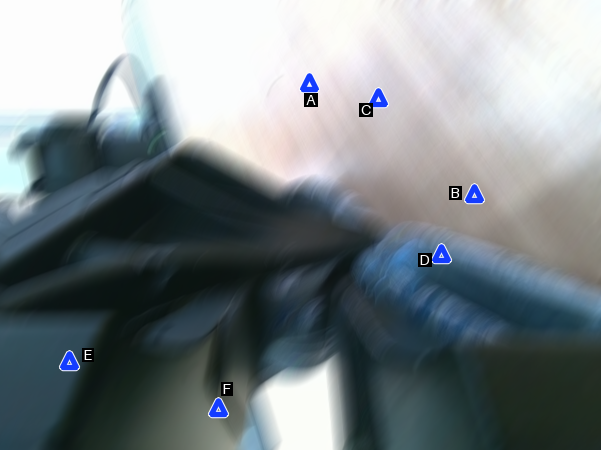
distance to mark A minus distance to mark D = 6.2cm
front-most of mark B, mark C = Mark B
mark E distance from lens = 3.2cm
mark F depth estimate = 6.1cm
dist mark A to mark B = 9.5cm
